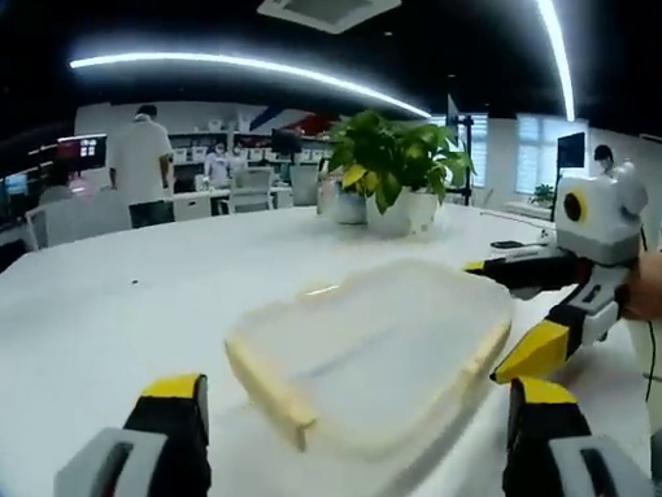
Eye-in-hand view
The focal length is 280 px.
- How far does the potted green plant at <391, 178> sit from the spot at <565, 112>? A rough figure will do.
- 5.47 m
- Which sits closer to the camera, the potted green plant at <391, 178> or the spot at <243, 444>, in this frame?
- the spot at <243, 444>
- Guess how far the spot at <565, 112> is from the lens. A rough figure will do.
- 3.21 m
